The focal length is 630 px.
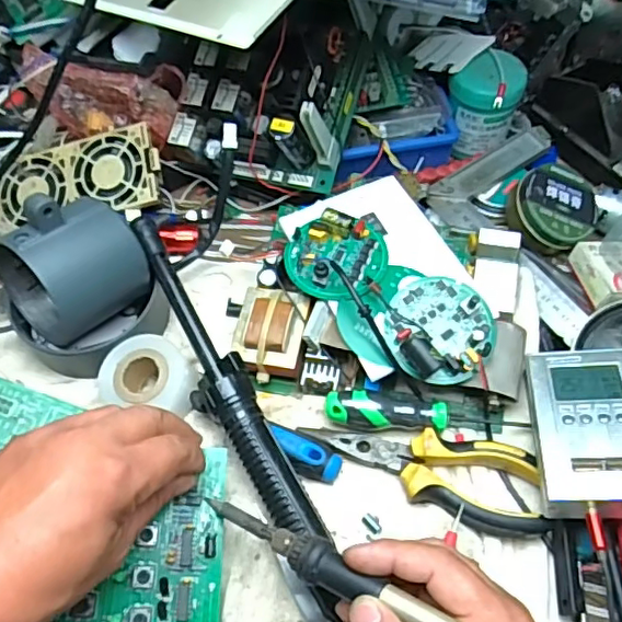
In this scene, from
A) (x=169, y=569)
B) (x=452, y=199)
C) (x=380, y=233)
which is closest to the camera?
(x=169, y=569)

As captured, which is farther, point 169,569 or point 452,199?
point 452,199

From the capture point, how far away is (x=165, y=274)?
44.2 centimetres

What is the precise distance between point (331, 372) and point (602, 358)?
0.173 meters

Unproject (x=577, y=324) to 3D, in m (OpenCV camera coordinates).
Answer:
(0.193, 0.010, 0.457)

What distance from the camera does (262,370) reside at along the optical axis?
438 millimetres

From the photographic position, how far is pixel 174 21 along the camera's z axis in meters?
0.413

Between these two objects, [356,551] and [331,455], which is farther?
[331,455]

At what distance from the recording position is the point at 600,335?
44.4 centimetres

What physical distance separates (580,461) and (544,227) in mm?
192

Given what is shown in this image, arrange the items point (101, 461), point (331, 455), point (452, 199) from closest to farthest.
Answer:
point (101, 461) < point (331, 455) < point (452, 199)

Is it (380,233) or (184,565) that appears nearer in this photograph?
(184,565)

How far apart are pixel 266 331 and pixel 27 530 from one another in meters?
0.200

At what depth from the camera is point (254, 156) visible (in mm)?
491

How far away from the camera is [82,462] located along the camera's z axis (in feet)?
0.939

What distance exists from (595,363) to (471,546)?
0.138m

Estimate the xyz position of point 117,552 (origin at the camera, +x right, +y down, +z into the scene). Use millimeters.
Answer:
(-93, 117, 305)

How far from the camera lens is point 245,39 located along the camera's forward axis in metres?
0.380

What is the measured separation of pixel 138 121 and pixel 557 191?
0.330m

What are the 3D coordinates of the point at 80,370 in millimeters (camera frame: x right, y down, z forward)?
(-168, 43, 460)

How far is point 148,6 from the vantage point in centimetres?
42.4

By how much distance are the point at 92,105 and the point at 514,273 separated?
350mm

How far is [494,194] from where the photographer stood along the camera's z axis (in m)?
0.521
